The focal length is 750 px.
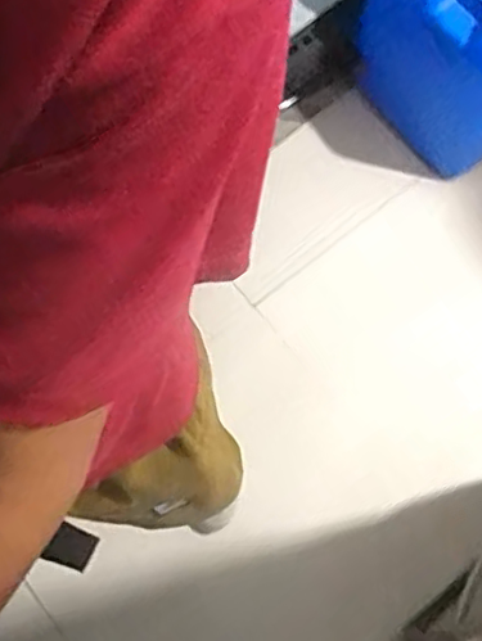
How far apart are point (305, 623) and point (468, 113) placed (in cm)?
102.0

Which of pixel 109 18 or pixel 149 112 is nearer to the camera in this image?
pixel 109 18

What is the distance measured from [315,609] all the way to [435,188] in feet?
2.963

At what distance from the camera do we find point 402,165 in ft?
4.887

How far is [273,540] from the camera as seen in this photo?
5.263ft

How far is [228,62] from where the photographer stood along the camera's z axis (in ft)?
0.699

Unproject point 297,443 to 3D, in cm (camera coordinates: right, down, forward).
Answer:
(12.7, 27.4, 166.9)

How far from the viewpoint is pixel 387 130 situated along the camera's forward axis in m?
1.481

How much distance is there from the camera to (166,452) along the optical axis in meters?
0.600

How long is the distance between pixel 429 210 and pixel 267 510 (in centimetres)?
73.8

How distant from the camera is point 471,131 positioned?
52.60 inches

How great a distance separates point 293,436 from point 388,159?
634mm

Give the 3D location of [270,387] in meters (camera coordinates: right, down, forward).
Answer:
(0.069, 0.151, 1.702)

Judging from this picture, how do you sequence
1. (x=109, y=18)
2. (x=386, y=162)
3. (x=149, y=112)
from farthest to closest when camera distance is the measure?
(x=386, y=162)
(x=149, y=112)
(x=109, y=18)

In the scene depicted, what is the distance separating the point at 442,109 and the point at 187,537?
1017 millimetres

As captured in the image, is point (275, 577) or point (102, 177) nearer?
point (102, 177)

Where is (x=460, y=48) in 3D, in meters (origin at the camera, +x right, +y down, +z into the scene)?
(0.351, -0.434, 1.175)

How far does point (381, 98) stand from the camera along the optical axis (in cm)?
143.2

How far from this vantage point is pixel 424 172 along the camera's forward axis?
1496 millimetres

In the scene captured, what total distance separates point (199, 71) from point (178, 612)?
4.948 ft

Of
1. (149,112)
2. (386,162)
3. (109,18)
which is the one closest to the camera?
(109,18)

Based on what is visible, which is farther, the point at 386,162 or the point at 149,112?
the point at 386,162

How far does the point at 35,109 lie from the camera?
0.204 m
